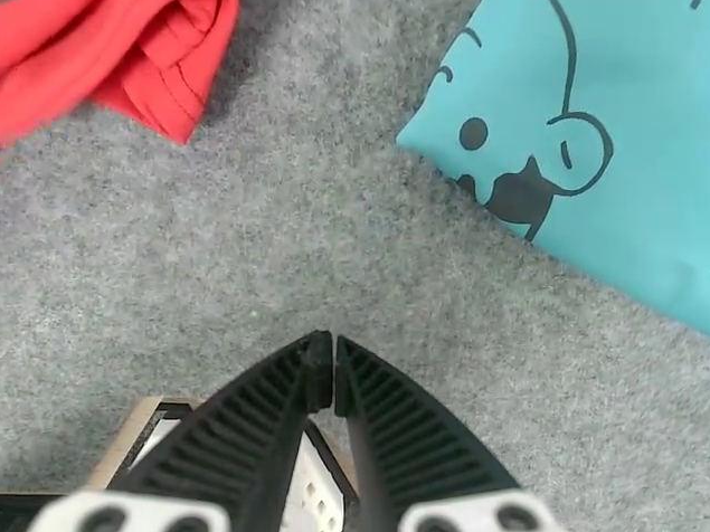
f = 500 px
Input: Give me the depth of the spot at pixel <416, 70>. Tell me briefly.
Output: It's 20.5 centimetres away.
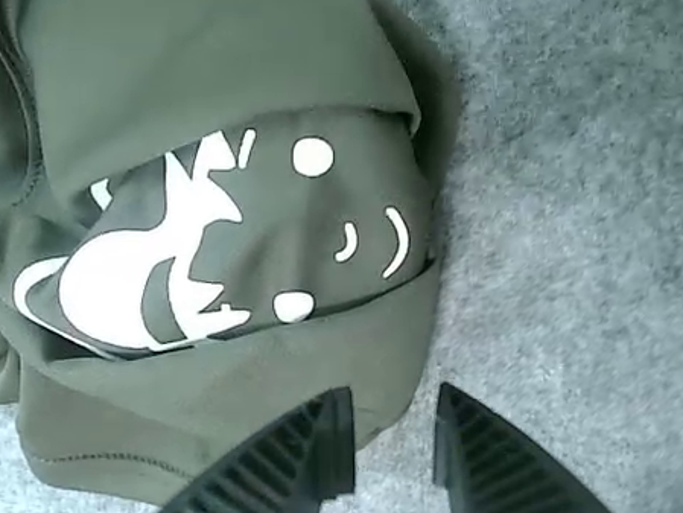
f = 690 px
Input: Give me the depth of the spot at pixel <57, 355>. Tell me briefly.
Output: It's 19.9 centimetres away.
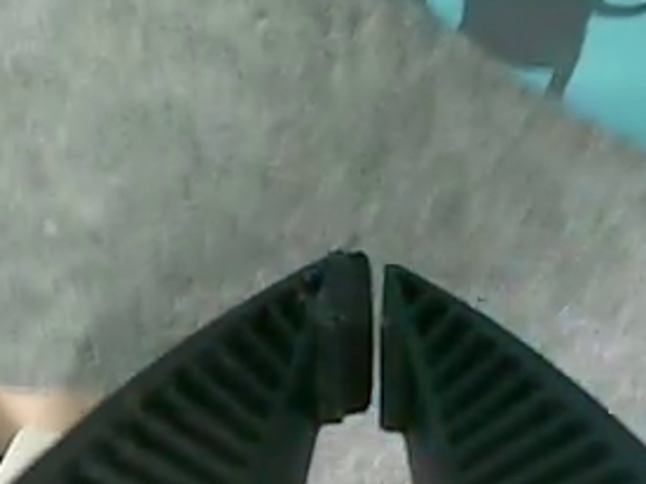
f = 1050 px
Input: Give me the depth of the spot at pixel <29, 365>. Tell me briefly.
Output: It's 26.2 centimetres away.
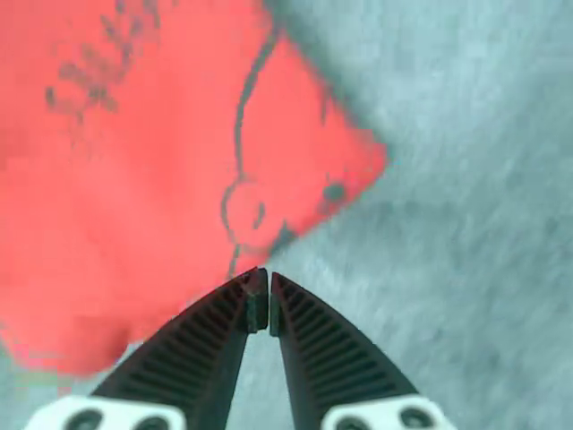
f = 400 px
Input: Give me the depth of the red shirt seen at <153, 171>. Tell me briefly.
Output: It's 15.6 centimetres away.
